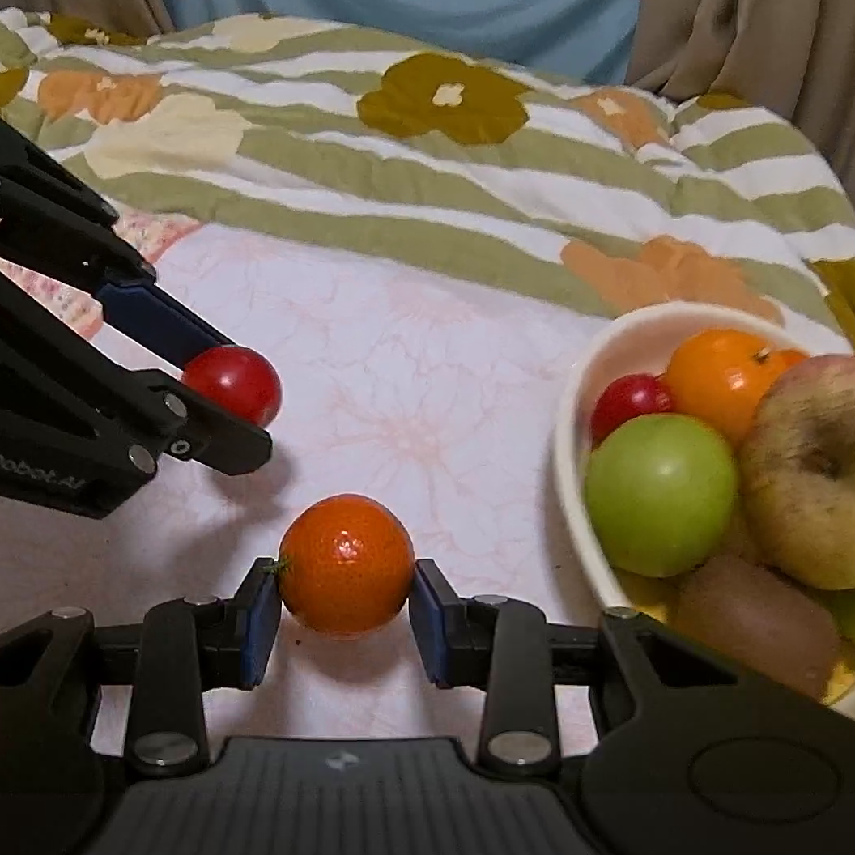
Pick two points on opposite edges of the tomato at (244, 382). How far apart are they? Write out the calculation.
True size: about 2.9 cm
Opposite edges: (199, 355), (280, 405)
Apparent size = sqrt((280 - 199)^2 + (405 - 355)^2) = 95 px
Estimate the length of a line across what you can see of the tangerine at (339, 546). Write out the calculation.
True size: about 3.4 cm
Opposite edges: (327, 498), (362, 635)
Apparent size = sqrt((362 - 327)^2 + (635 - 498)^2) = 141 px
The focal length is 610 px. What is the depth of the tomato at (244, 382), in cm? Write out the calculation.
Distance from the camera = focal length * true size / apparent size = 610 * 2.9 / 95 = 18.6 cm
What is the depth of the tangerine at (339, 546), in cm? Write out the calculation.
Distance from the camera = focal length * true size / apparent size = 610 * 3.4 / 141 = 14.7 cm
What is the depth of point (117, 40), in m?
1.141
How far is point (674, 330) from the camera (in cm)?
23.4
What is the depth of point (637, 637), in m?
0.083
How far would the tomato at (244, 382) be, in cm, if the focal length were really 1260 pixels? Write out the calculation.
Distance from the camera = focal length * true size / apparent size = 1260 * 2.9 / 95 = 38.5 cm
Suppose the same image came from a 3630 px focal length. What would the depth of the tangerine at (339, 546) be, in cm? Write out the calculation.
Distance from the camera = focal length * true size / apparent size = 3630 * 3.4 / 141 = 87.5 cm
